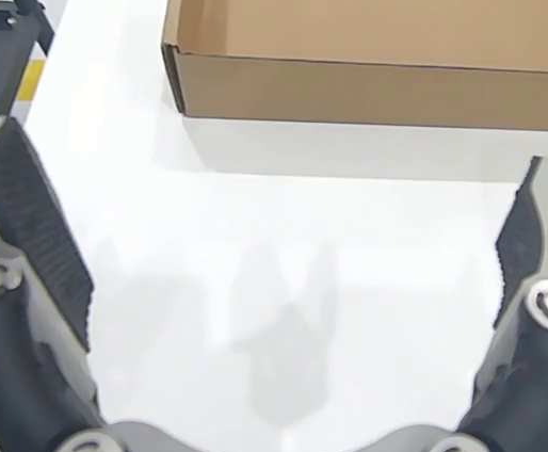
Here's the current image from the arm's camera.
(1) From this vantage point, how far off is the white table at 237,212? Report lengths in meters. Number only.
Solution: 0.281
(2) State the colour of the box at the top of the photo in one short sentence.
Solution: The box is brown.
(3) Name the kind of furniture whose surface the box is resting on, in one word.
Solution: Table
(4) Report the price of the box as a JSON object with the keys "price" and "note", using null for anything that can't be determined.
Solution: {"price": null, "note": "The price of the box can't be told from the photo."}
